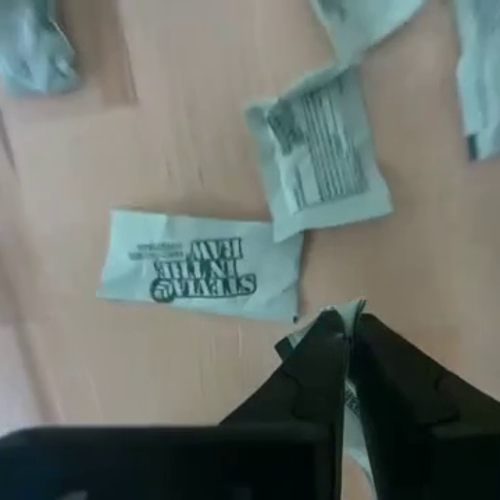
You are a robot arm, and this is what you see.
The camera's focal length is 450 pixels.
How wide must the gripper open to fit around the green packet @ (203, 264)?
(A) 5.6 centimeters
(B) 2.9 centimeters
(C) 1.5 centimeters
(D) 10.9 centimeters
(B)
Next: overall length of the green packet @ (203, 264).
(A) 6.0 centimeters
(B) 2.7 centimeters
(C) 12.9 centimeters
(A)
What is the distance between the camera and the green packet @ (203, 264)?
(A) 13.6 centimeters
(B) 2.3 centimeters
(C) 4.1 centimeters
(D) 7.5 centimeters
(A)
